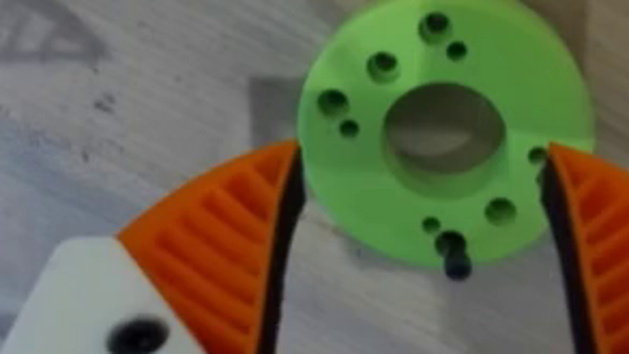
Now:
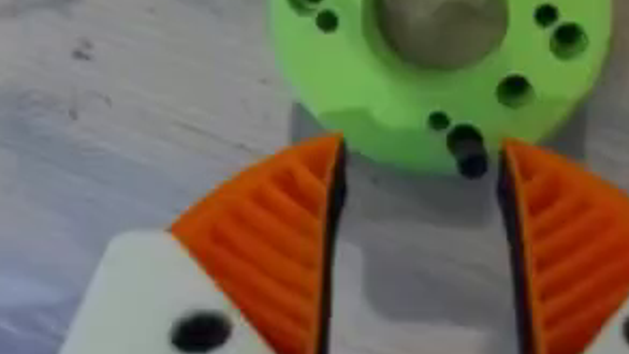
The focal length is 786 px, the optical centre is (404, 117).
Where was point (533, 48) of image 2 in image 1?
[521, 174]
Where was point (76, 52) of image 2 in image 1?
[97, 103]
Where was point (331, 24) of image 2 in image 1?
[352, 132]
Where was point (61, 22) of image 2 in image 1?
[87, 74]
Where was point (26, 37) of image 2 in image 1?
[50, 82]
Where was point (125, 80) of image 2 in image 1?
[141, 135]
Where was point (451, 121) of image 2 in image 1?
[442, 226]
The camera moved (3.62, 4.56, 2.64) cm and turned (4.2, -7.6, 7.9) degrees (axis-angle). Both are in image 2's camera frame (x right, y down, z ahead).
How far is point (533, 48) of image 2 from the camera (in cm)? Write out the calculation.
In image 1: (521, 174)
Lens distortion: small
Corrected for the turn = (521, 174) rotated by (-4.2, 7.6, -7.9) degrees = (643, 210)
Disparity in y = 210 - 48 = 162 px
Pixels from centre = 210 - 117 = 93 px
Depth = (focal length * move down - pixels from centre * move ahead) / disparity = (786 * 4.56 - 93 * 2.64) / 162 = (3584.16 - 245.52) / 162 = 3338.64 / 162 = 20.6 cm
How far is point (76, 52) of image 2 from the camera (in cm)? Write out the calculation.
In image 1: (97, 103)
Lens distortion: small
Corrected for the turn = (97, 103) rotated by (-4.2, 7.6, -7.9) degrees = (216, 194)
Disparity in y = 194 - 52 = 142 px
Pixels from centre = 194 - 117 = 77 px
Depth = (focal length * move down - pixels from centre * move ahead) / disparity = (786 * 4.56 - 77 * 2.64) / 142 = (3584.16 - 203.28) / 142 = 3380.88 / 142 = 23.8 cm
